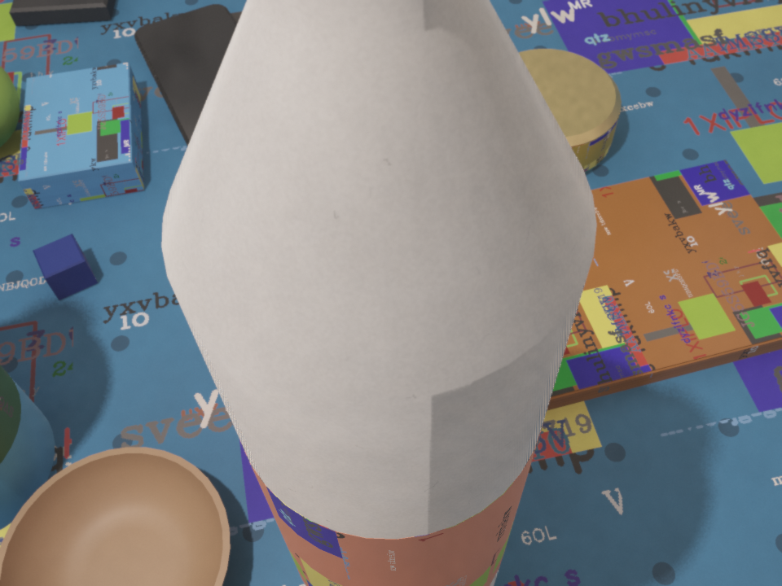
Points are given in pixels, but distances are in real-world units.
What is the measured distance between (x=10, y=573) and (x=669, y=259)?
0.348 metres

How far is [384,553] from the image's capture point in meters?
0.211

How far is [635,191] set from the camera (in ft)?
1.482

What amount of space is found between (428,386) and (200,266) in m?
0.046

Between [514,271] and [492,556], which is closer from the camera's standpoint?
[514,271]

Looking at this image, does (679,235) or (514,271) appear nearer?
(514,271)

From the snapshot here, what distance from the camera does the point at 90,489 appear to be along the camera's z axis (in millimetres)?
359

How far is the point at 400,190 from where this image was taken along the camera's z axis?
120 mm

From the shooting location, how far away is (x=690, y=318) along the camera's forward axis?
1.321ft

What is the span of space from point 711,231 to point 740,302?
47 millimetres

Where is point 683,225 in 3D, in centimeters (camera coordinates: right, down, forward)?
(16.1, -3.7, 43.7)

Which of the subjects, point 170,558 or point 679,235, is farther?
point 679,235

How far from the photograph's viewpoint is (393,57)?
11.1cm

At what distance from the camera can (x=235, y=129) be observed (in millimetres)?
126

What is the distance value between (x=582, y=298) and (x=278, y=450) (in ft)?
0.893

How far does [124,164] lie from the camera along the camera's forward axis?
0.459 m

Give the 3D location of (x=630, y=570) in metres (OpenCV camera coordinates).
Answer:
(0.104, 0.121, 0.346)
